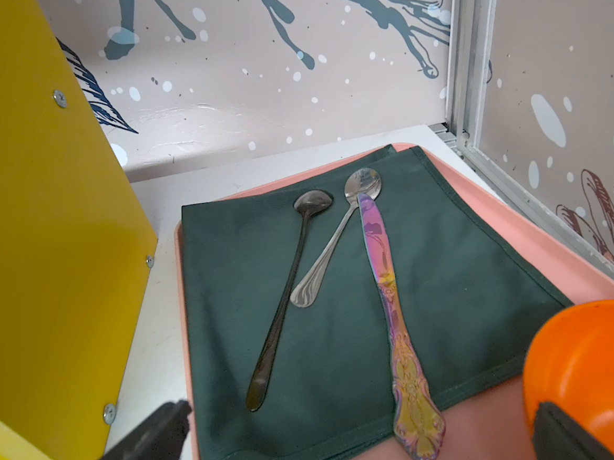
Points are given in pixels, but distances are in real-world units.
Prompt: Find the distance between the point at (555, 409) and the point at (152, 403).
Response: 8.7 inches

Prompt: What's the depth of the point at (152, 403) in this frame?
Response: 9.1 inches

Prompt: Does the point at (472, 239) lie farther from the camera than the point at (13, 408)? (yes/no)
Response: yes

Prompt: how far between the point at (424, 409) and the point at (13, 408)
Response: 7.3 inches

